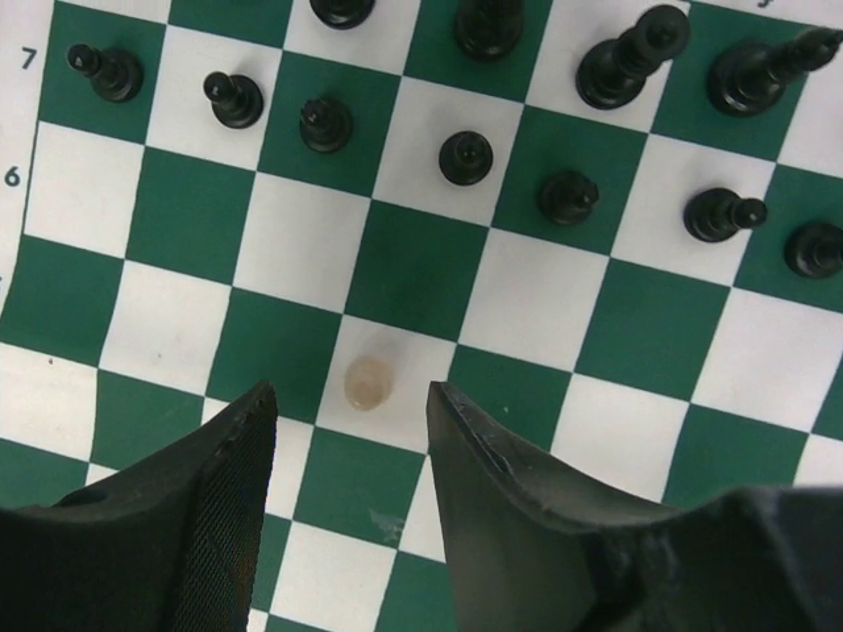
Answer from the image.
A gripper closing on the pawn @ 721,213 needs an opening of about 2.0 cm.
The 3D distance between the pawn @ 721,213 and the board @ 200,260 comes to 15.3 cm.
Of the two, the pawn @ 721,213 and the board @ 200,260, the farther is the board.
